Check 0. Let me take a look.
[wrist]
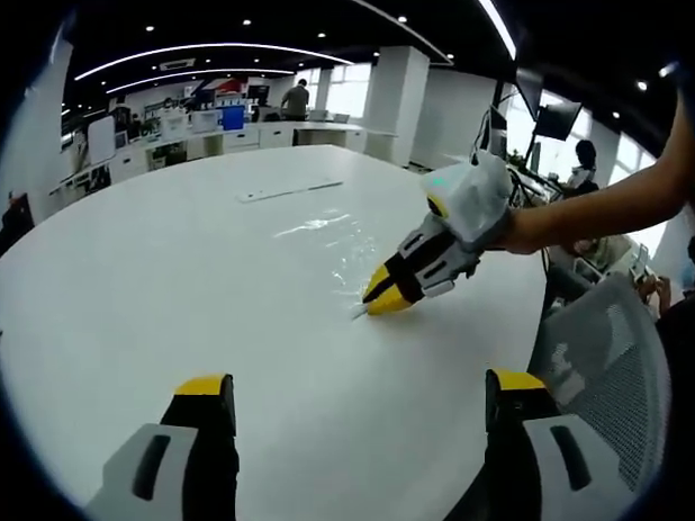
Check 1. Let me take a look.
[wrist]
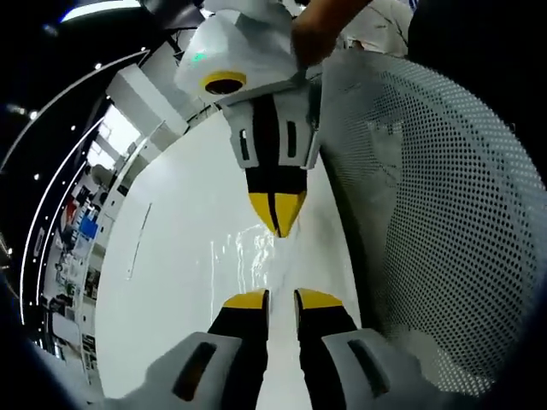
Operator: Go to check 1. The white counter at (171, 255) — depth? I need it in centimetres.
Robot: 33.6
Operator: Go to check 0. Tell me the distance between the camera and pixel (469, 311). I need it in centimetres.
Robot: 29.9
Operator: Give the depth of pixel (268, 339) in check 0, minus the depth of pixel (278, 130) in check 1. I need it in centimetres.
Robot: 7.4
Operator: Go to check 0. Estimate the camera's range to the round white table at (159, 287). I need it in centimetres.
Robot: 25.1
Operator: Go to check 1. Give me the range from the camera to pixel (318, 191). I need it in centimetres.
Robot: 25.6
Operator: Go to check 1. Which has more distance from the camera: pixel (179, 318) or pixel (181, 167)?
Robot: pixel (181, 167)
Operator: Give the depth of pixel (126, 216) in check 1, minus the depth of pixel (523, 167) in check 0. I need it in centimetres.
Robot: -67.6
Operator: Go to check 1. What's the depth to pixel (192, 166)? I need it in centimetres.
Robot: 51.4
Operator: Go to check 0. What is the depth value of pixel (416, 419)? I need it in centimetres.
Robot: 17.3
